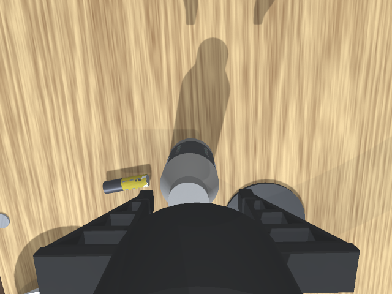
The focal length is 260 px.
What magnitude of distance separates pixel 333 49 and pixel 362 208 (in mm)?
187

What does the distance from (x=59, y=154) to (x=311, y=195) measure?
29.2 cm

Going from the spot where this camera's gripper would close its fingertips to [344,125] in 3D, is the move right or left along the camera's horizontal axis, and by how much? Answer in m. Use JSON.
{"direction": "right", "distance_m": 0.163}

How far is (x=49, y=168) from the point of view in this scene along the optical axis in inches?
11.62

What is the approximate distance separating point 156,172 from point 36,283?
220mm

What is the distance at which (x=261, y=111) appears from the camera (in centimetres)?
28.0

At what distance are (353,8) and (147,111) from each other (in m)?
0.232

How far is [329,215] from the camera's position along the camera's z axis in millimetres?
308

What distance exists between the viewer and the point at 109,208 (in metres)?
0.307

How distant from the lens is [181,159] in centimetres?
21.2

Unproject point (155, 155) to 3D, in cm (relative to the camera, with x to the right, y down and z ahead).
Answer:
(-4.5, 0.9, 29.1)

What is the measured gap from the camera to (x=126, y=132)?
0.285 metres

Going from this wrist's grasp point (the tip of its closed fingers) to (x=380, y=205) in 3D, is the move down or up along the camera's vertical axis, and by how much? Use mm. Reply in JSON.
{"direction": "down", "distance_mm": 35}

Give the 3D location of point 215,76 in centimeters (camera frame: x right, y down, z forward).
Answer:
(2.1, -7.4, 27.1)

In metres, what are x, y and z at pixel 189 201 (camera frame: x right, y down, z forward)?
(-0.005, 0.039, 0.188)

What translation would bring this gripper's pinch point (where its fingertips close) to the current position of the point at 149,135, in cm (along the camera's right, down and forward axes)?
(-5.1, -4.6, 12.0)

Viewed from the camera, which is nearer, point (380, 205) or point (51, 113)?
point (51, 113)

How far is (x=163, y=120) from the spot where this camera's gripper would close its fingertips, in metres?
0.137

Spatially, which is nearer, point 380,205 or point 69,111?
point 69,111

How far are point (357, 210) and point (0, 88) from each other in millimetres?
424

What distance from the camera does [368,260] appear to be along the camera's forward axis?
0.322 metres

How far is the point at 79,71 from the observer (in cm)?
27.0

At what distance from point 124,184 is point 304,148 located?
8.03 inches

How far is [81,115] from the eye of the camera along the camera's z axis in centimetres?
28.1
